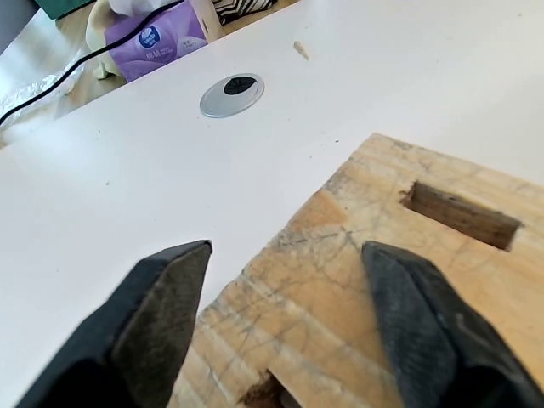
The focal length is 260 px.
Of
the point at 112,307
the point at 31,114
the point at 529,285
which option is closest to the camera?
the point at 112,307

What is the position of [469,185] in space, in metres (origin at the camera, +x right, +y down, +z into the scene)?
(0.074, -0.015, 0.101)

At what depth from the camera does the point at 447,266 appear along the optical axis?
0.089 metres

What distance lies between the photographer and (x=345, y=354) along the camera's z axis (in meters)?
0.080

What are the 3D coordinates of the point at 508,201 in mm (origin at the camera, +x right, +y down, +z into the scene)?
(84, -8, 94)

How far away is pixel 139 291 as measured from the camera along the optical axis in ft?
0.201

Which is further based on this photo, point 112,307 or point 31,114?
point 31,114

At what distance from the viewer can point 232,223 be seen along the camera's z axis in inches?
5.66

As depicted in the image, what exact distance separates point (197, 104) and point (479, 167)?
21.3 centimetres

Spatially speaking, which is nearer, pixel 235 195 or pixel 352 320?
pixel 352 320

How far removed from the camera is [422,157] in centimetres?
11.3

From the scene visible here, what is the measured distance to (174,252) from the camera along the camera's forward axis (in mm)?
79

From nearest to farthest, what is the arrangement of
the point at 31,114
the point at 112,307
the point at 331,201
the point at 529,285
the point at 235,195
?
the point at 112,307 < the point at 529,285 < the point at 331,201 < the point at 235,195 < the point at 31,114

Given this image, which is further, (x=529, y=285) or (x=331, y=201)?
(x=331, y=201)

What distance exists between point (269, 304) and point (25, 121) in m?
0.421

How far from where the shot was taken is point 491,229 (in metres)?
0.097

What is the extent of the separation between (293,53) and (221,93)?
0.075m

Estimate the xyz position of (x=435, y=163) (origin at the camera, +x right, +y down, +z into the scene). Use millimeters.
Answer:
(66, -25, 110)

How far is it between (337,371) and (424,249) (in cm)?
5.2

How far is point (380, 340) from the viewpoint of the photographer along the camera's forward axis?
0.263 feet

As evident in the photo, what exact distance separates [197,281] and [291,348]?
0.122 ft

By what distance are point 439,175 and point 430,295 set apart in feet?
0.217

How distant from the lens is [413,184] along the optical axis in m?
0.109
